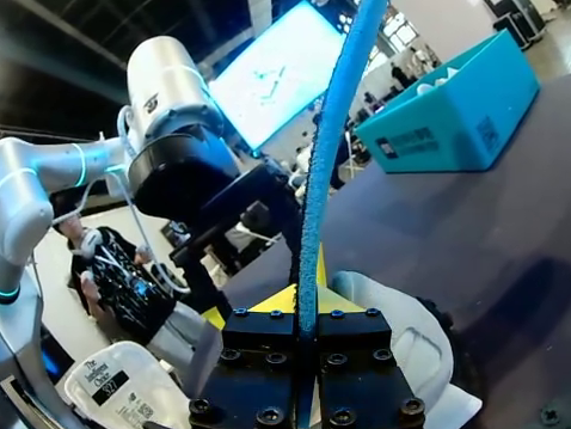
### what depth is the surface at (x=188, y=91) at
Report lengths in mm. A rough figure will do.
222 millimetres

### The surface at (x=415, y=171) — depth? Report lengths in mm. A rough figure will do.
466 millimetres

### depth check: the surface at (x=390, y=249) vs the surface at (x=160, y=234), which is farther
the surface at (x=160, y=234)

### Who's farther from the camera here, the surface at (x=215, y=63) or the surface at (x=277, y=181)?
the surface at (x=215, y=63)

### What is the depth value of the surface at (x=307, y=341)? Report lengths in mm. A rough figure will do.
85 millimetres

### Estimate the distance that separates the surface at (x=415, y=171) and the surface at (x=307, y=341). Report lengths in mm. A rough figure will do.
481 millimetres

